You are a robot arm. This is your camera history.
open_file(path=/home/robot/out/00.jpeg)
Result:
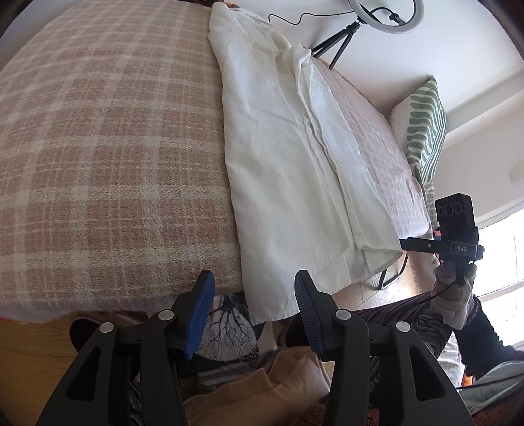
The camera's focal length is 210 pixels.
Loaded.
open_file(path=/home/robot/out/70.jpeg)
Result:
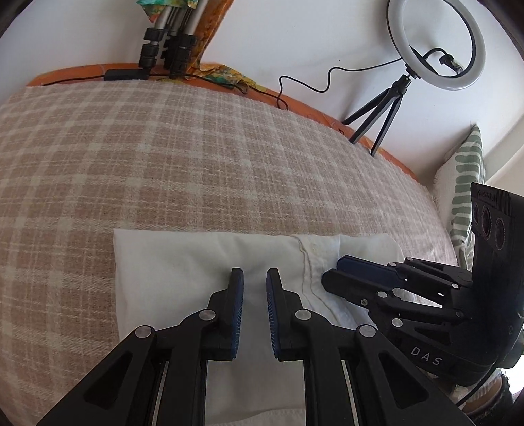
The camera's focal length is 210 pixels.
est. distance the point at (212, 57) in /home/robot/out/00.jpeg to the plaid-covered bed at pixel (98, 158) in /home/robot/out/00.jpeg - 19.8cm.
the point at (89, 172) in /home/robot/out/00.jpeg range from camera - 10.2cm.
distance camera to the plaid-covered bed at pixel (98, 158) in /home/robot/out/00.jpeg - 10.7cm.
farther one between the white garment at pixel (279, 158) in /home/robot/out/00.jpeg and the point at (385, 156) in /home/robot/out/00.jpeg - The point at (385, 156) in /home/robot/out/00.jpeg.
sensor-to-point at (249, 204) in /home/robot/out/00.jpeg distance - 14.7cm.
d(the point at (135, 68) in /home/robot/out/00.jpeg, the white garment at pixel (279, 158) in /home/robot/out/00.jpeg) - 17.4cm.
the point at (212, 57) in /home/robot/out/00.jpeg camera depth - 21.0cm.
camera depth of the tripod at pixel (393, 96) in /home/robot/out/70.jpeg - 31.4cm.
